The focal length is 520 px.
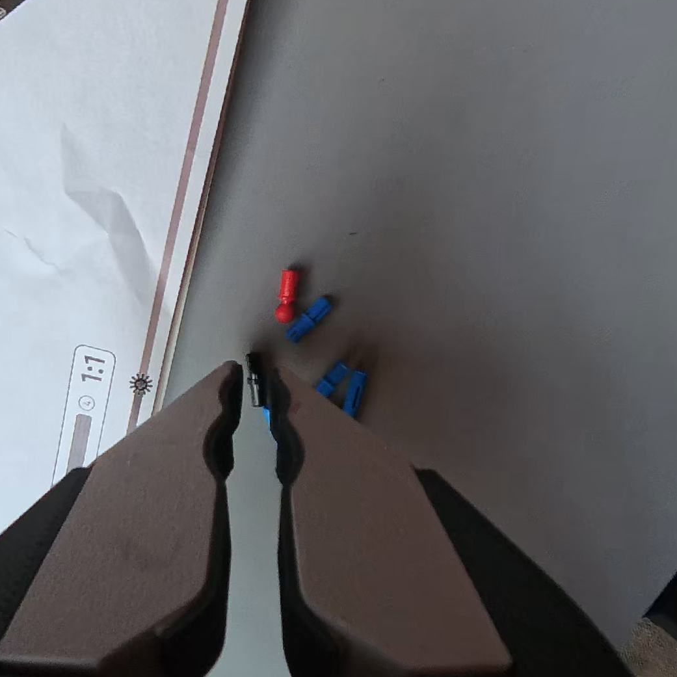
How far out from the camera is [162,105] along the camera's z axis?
0.135m

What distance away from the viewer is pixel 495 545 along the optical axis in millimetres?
81

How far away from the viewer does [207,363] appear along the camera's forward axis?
0.155 m

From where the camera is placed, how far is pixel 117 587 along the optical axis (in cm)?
6.5

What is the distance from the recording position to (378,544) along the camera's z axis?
0.257 feet

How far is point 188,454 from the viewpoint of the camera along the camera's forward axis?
9.3 cm

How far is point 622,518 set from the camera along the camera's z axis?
0.683 feet

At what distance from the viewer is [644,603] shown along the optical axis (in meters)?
0.219

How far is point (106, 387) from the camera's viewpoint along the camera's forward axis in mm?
142
